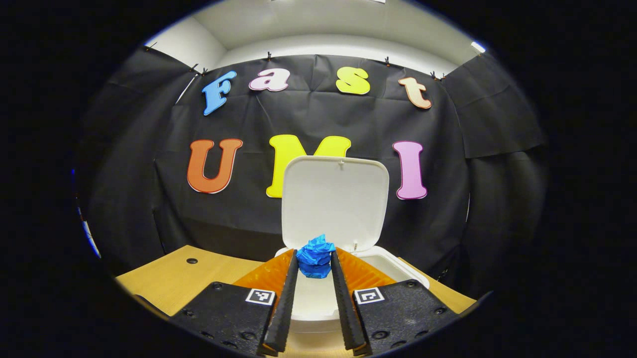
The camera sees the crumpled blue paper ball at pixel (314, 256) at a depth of 12.8 cm.
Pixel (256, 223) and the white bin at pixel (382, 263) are 50.8 cm apart.
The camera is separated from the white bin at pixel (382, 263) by 22.3 cm.
